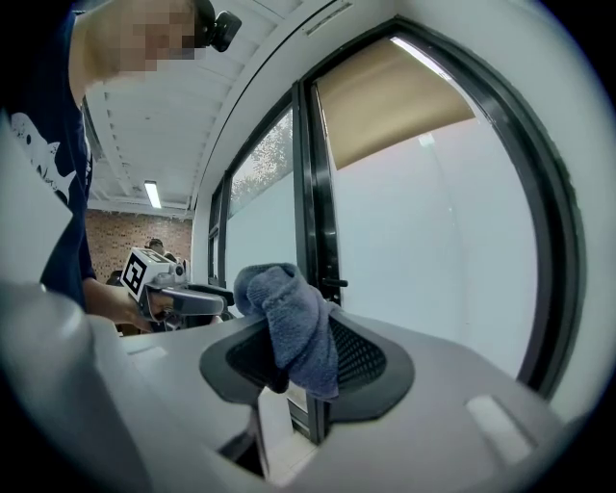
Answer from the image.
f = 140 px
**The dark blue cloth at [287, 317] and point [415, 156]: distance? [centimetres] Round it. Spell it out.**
Fifty-eight centimetres

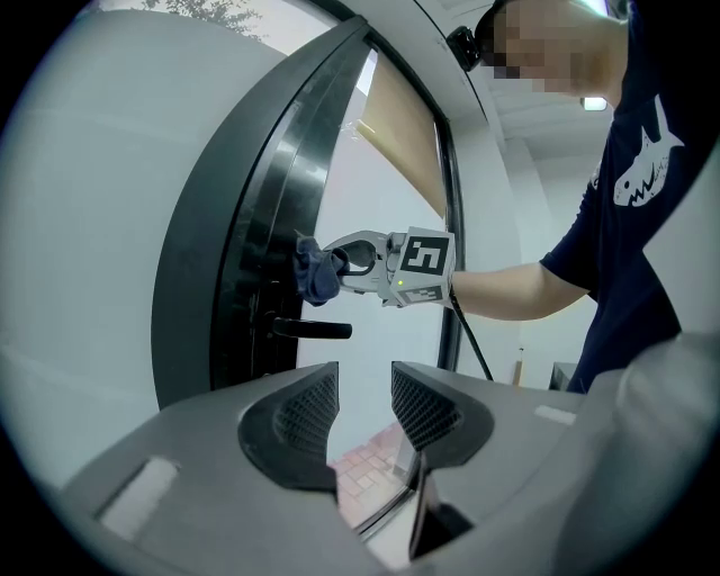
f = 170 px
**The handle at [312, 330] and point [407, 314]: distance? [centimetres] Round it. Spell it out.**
Thirty-six centimetres

